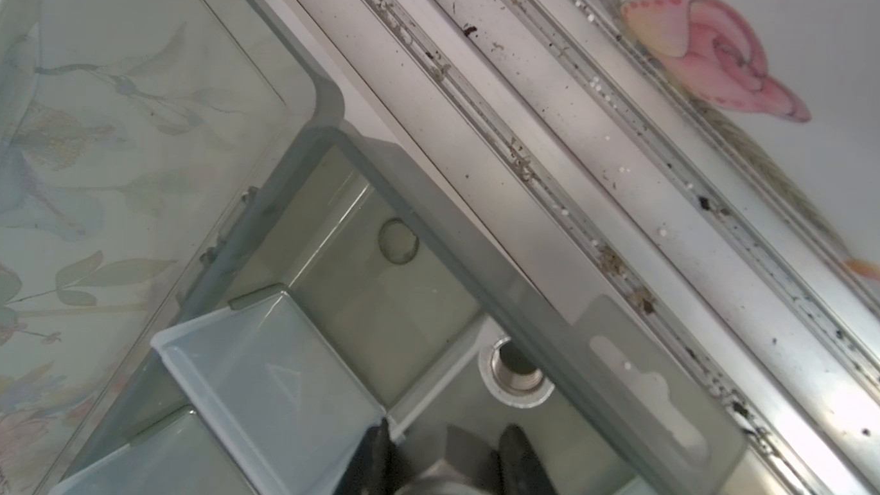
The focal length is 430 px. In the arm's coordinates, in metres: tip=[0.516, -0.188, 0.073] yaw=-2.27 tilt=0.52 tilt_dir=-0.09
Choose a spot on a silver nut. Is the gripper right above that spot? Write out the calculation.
Silver nut: at (445, 467)
Where the gripper would land: (436, 451)
Error right in the image ≈ 0.006 m
Error up in the image ≈ 0.007 m, ignoring height (the point only appears below the landing spot because of the viewpoint)
Image right, in the arm's axes = (cos(yaw), sin(yaw)) = (cos(-2.27), sin(-2.27)) = (-0.644, -0.765)
Image up, in the arm's axes = (-sin(yaw), cos(yaw)) = (0.765, -0.644)
Move = error right × image right + error up × image up = 0.006 × (-0.644, -0.765) + 0.007 × (0.765, -0.644) = (0.001, -0.009) m
Target = tip + move = (0.516, -0.188) + (0.001, -0.009) = (0.517, -0.197) m
Distance to move = √(0.001² + (-0.009)²) = 0.009 m
Lined up (within 0.02 m)? 0.009 < 0.02, so yes
